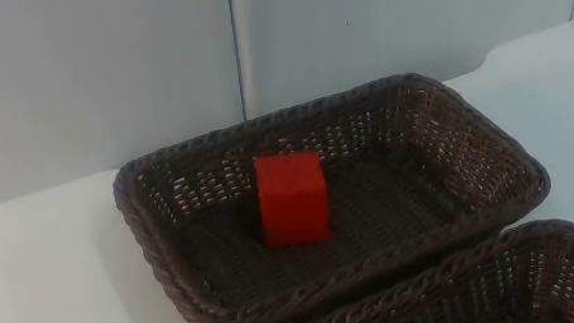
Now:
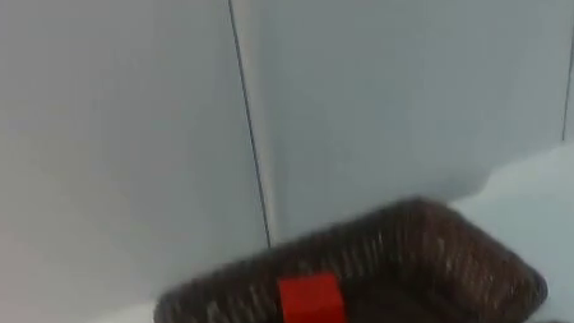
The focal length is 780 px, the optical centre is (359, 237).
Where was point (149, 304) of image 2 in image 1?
[110, 173]
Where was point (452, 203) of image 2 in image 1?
[448, 82]
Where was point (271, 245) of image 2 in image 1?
[246, 117]
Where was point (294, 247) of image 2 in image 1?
[273, 120]
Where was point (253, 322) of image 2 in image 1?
[225, 199]
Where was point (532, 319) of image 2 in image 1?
[531, 215]
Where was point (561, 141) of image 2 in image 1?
[570, 18]
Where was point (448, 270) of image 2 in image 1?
[440, 155]
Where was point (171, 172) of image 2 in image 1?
[135, 26]
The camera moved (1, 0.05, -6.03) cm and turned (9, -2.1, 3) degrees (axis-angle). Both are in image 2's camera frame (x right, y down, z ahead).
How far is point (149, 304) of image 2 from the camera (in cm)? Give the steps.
Same point in image 1: (110, 173)
Lens distortion: small
With the camera's turn undone = (110, 173) rotated by (-9, 2.1, -3) degrees = (141, 308)
Shift in x = 141 - 149 = -8 px, too small to triangulate
Depth ≈ 75.8 cm
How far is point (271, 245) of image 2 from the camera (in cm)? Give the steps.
Same point in image 1: (246, 117)
Lens distortion: small
With the camera's turn undone = (246, 117) rotated by (-9, 2.1, -3) degrees = (273, 246)
Shift in x = 273 - 271 = 2 px, too small to triangulate
Depth ≈ 80.6 cm
